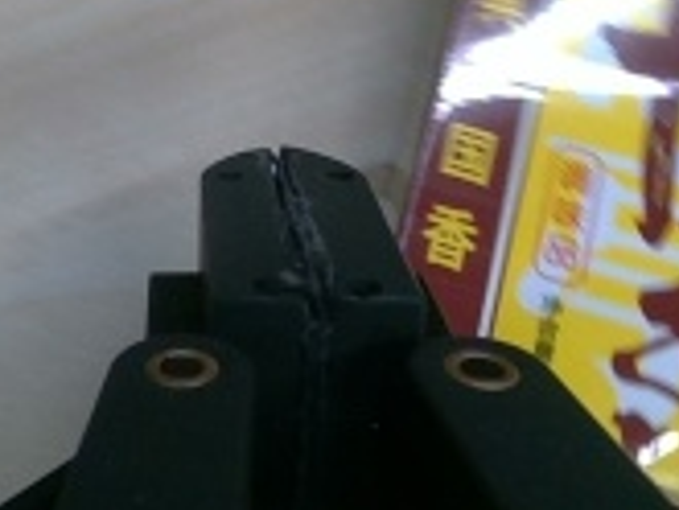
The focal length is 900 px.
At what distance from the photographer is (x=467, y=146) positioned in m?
0.127

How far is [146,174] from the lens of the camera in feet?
0.411

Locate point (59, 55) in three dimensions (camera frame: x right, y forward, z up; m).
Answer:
(-0.042, 0.128, 0.030)

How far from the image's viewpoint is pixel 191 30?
13.3 centimetres

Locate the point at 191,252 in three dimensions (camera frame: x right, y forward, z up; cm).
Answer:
(-2.1, 12.3, 0.0)

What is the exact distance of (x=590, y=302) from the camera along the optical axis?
0.411ft

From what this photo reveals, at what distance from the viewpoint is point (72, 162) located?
124 mm

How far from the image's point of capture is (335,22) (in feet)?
0.449

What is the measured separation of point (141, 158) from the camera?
0.126 m

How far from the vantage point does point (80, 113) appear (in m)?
0.126

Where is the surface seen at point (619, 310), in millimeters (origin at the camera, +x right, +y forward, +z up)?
(36, 125, -7)

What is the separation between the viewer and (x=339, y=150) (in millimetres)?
131
